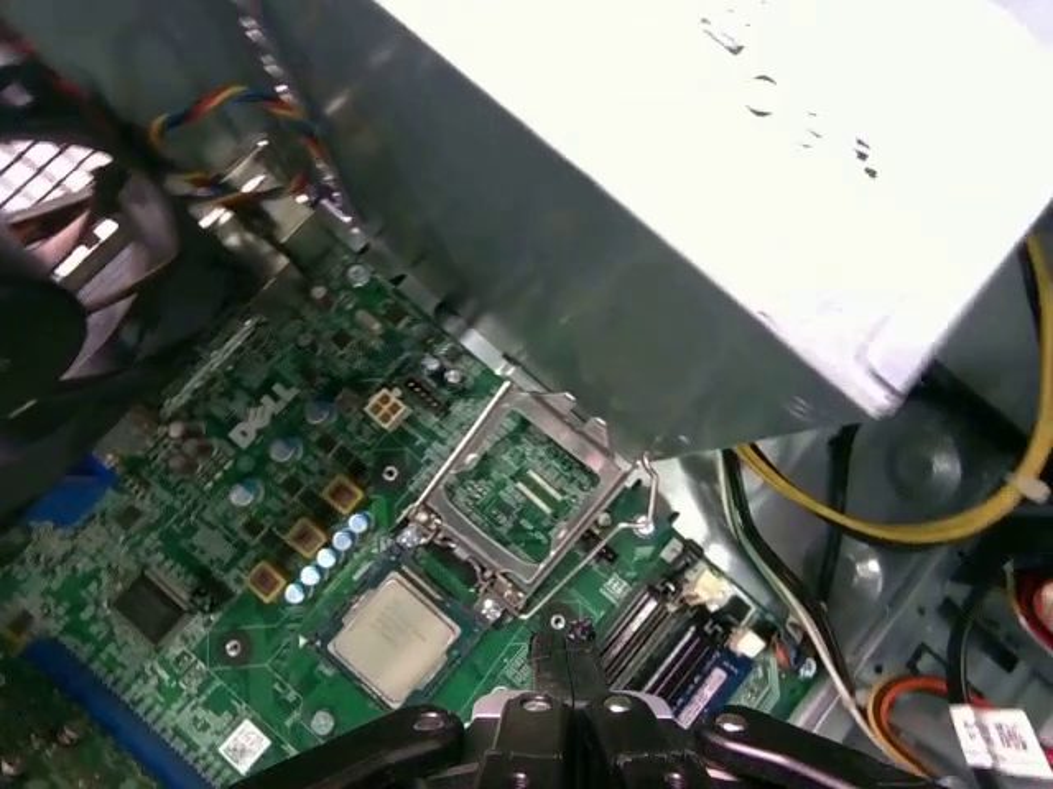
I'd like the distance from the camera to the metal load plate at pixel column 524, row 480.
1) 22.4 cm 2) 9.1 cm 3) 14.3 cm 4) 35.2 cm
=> 1)
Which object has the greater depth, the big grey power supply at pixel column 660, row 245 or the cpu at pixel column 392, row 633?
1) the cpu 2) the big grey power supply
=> 1)
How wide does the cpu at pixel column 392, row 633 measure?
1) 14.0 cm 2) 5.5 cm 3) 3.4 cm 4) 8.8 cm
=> 3)
